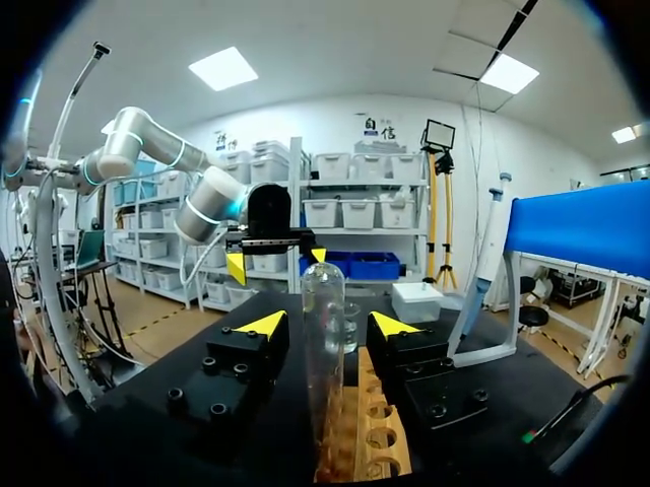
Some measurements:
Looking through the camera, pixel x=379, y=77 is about 1.8 m away.
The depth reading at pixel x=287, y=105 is 2.4 m.
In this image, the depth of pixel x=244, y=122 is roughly 2.5 m.
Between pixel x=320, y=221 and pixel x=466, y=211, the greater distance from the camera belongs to pixel x=466, y=211.
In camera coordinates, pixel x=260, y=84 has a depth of 2.0 m.
